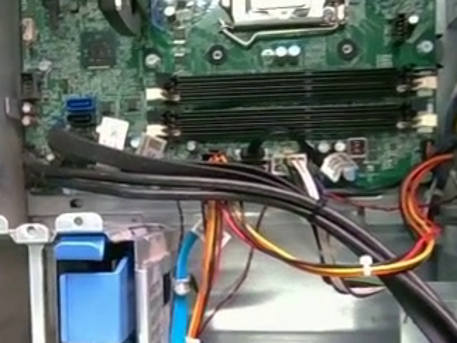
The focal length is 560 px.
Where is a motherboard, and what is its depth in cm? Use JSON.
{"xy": [257, 31], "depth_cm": 32.9}
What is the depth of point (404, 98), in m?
0.32
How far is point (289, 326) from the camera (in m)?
0.35
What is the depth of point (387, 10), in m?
0.32
